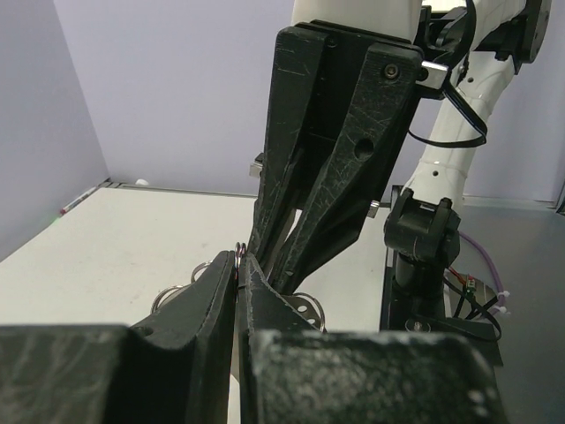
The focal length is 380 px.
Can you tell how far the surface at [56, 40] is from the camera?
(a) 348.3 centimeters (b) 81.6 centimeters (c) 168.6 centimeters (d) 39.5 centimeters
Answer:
b
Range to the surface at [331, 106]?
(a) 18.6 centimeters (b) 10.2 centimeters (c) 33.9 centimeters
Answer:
a
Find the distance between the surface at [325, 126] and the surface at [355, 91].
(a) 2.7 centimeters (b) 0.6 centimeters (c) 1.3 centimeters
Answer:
a
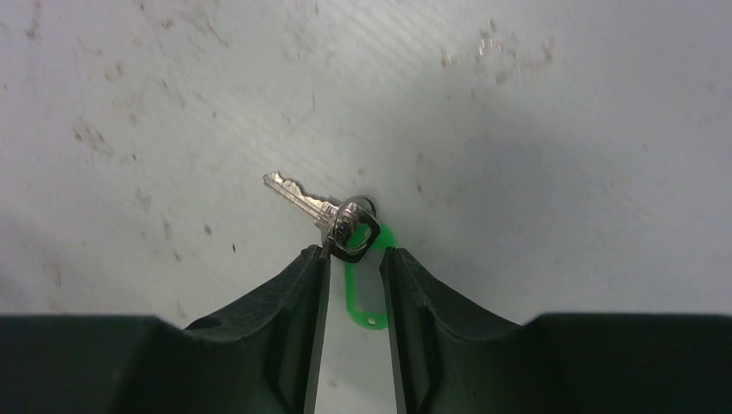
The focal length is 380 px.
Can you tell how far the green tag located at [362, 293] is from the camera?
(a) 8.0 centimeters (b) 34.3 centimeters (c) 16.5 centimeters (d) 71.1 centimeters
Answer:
c
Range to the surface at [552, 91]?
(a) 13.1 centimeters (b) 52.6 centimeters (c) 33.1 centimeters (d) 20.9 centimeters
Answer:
a
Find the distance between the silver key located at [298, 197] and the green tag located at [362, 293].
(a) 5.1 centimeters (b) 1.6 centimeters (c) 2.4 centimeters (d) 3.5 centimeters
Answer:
a
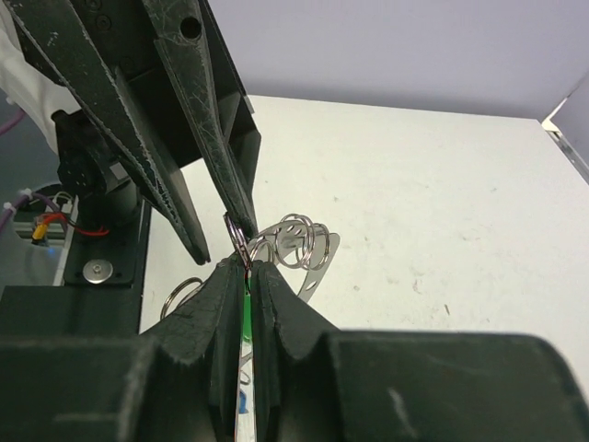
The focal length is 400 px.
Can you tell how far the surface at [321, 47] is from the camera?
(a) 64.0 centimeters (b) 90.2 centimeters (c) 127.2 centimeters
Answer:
a
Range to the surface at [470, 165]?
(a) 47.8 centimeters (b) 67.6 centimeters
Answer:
b
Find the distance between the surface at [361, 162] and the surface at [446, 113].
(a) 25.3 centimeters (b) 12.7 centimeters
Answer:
a
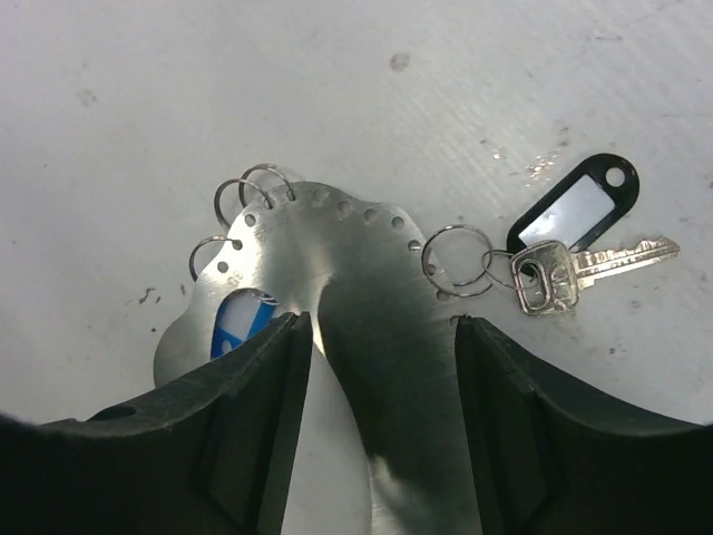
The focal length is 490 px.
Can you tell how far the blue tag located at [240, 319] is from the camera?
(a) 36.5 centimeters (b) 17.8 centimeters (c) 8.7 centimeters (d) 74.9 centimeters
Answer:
b
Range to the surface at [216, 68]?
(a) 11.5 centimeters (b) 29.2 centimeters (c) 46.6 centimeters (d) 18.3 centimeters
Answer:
d
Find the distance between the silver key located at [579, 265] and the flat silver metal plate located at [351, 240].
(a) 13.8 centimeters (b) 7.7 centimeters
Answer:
b
